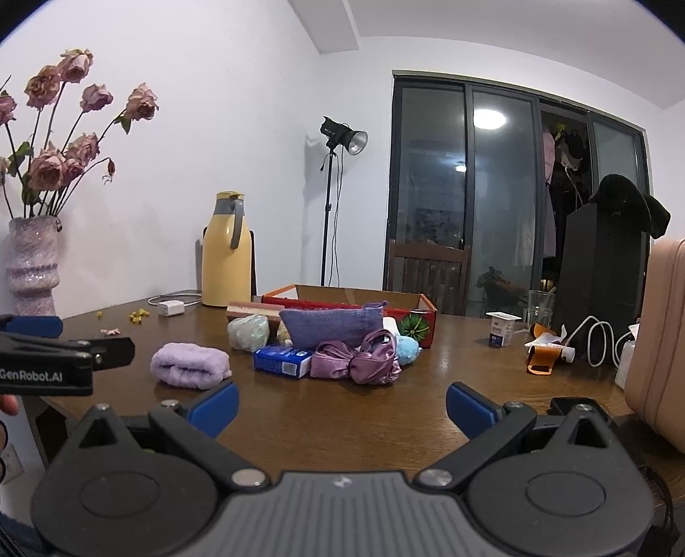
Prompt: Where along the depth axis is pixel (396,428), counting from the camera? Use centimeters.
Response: That's 30.2cm.

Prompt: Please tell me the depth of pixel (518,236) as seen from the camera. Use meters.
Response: Depth: 2.086m.

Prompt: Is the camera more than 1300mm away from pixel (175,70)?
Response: No

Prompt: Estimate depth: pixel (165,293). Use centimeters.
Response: Maybe 97.1cm.

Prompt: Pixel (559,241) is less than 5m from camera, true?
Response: Yes

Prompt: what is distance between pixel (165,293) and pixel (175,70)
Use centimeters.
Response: Estimated: 79.7cm.

